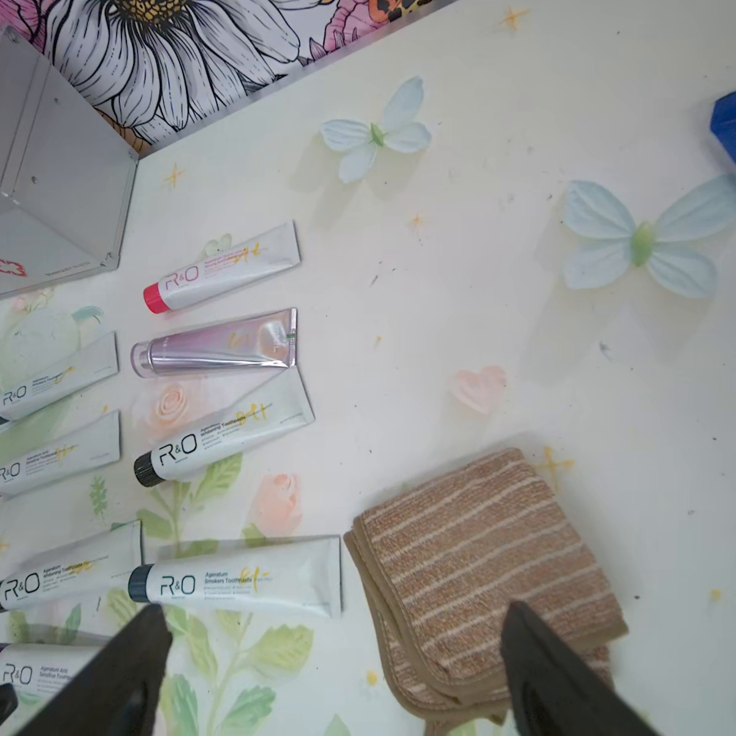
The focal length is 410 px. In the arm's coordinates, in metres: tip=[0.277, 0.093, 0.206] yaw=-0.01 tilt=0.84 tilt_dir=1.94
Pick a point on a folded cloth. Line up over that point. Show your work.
Folded cloth: at (475, 548)
Where the gripper would land: (449, 552)
Gap right in the image ≈ 0.015 m
Gap up in the image ≈ 0.003 m
Image right, in the arm's axes = (cos(yaw), sin(yaw)) = (cos(-0.01), sin(-0.01)) = (1.000, -0.010)
Image up, in the arm's axes = (-sin(yaw), cos(yaw)) = (0.010, 1.000)
Move = gap right × image right + gap up × image up = 0.015 × (1.000, -0.010) + 0.003 × (0.010, 1.000) = (0.015, 0.003) m
New position = tip + move = (0.277, 0.093) + (0.015, 0.003) = (0.292, 0.096) m
Distance to move = √(0.015² + 0.003²) = 0.015 m
Lined up before the move (within 0.02 m)? 0.015 < 0.02, so yes
